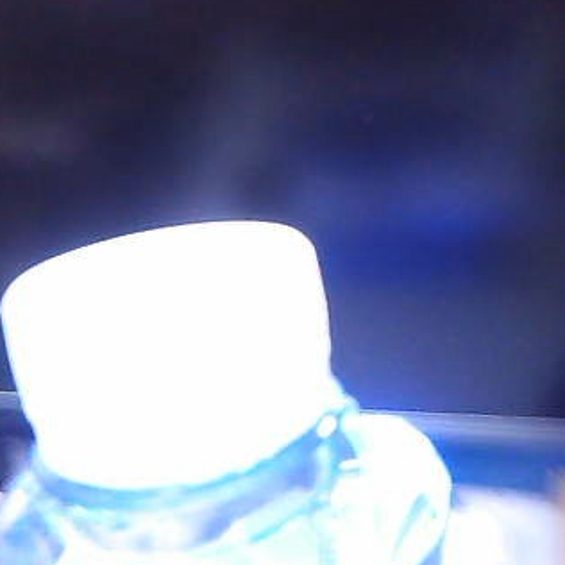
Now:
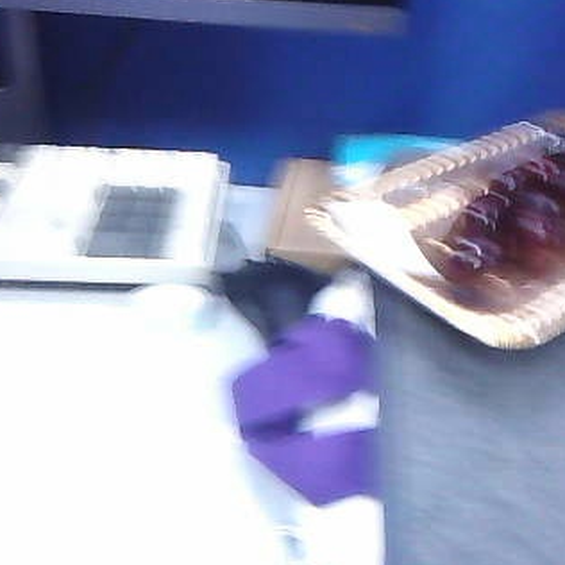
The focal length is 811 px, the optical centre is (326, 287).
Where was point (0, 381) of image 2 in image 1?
out of view
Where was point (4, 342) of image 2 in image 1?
out of view
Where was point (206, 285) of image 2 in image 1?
out of view
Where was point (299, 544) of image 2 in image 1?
out of view
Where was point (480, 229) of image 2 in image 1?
out of view
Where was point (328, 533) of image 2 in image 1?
out of view
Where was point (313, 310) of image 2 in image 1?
out of view
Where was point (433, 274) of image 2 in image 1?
out of view
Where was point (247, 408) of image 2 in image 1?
out of view
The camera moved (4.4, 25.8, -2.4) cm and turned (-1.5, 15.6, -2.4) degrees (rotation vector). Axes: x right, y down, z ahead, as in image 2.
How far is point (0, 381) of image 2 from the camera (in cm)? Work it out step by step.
Match in image 1: out of view, so can't triangulate
Depth by eye ~ 45.9 cm
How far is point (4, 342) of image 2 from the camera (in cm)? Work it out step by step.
Match in image 1: out of view, so can't triangulate
Depth by eye ~ 49.2 cm
